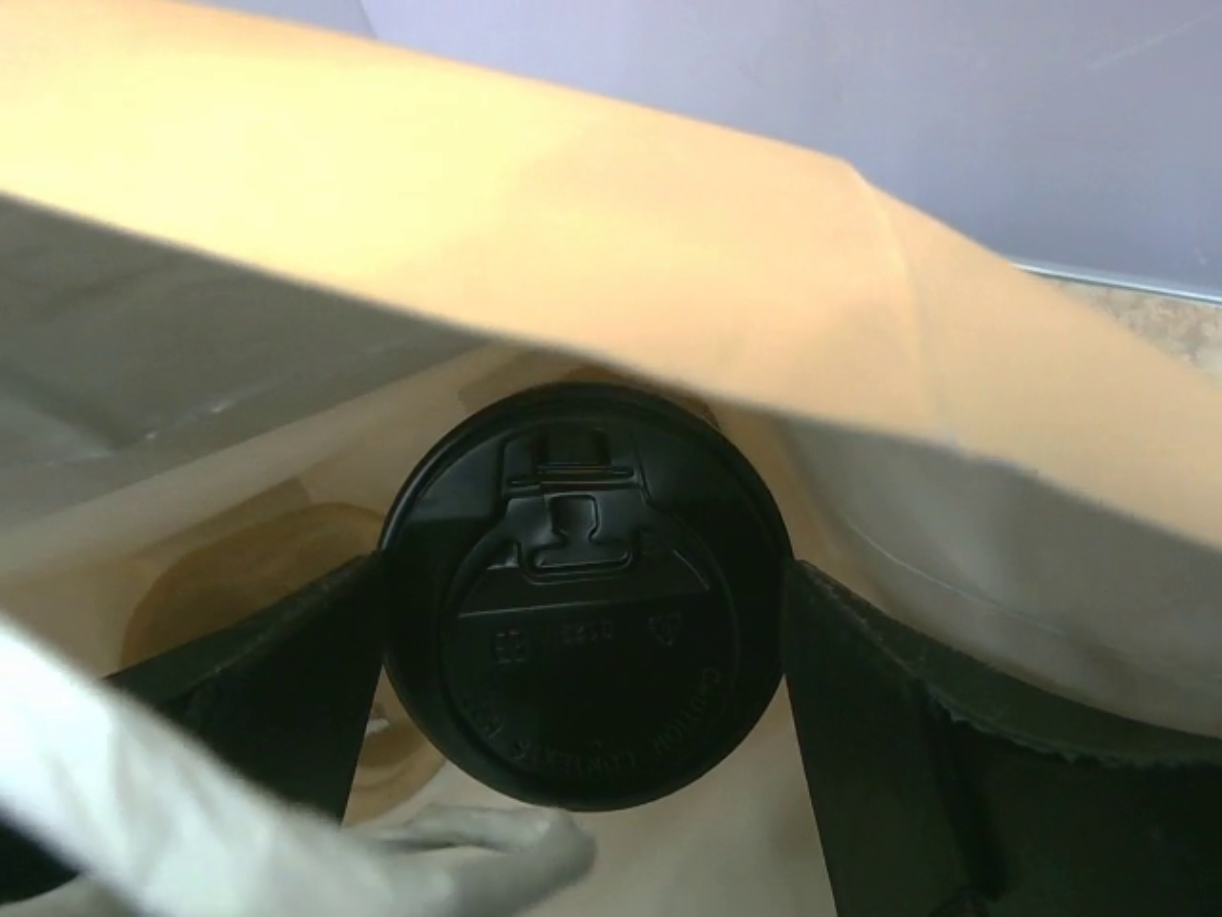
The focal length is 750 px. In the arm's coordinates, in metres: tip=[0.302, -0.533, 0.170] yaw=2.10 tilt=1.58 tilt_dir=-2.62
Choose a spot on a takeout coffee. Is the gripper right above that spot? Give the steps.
Takeout coffee: pixel (583, 575)
Going straight down, the gripper lands at: (582, 587)
Error right in the image ≈ 0.003 m
Error up in the image ≈ -0.003 m
Image right, in the arm's axes = (cos(yaw), sin(yaw)) = (cos(2.10), sin(2.10)) = (-0.505, 0.863)
Image up, in the arm's axes = (-sin(yaw), cos(yaw)) = (-0.863, -0.505)
Move = error right × image right + error up × image up = 0.003 × (-0.505, 0.863) + (-0.003) × (-0.863, -0.505) = (0.001, 0.004) m
New position = tip + move = (0.302, -0.533) + (0.001, 0.004) = (0.303, -0.529) m
Length of the move = √(0.001² + 0.004²) = 0.004 m
Lined up (within 0.02 m)? 0.004 < 0.02, so yes
